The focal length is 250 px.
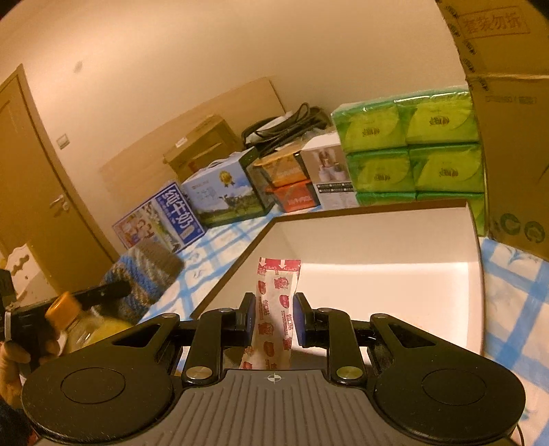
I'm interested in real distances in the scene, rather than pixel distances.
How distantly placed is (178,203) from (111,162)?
3.076 feet

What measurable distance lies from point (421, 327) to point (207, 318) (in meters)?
0.313

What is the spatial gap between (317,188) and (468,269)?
400 millimetres

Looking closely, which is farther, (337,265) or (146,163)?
(146,163)

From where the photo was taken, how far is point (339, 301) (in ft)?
1.314

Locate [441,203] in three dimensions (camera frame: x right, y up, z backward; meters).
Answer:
(0.232, 0.045, -0.297)

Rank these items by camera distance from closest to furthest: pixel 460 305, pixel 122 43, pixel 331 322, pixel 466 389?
1. pixel 466 389
2. pixel 331 322
3. pixel 460 305
4. pixel 122 43

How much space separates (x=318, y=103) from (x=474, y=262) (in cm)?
141.8

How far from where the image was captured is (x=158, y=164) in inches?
57.68

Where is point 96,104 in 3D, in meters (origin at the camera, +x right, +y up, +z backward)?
(-1.175, 0.879, -1.237)

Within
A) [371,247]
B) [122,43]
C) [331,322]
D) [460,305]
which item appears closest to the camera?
[331,322]

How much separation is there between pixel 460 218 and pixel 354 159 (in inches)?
9.34

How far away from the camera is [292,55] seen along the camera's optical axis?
124.6 cm

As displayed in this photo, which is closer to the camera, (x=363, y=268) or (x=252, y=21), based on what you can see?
(x=363, y=268)

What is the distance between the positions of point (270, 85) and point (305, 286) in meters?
1.648

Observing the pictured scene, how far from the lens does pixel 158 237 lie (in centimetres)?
85.6

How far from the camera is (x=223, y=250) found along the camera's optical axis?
2.469 feet

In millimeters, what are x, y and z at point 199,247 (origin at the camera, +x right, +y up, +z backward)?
(-249, -37, -847)

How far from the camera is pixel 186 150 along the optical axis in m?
1.356

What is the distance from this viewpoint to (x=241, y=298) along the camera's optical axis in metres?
0.406

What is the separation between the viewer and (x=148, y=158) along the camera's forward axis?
4.713 feet

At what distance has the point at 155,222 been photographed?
33.14 inches

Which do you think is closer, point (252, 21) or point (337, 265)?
point (337, 265)
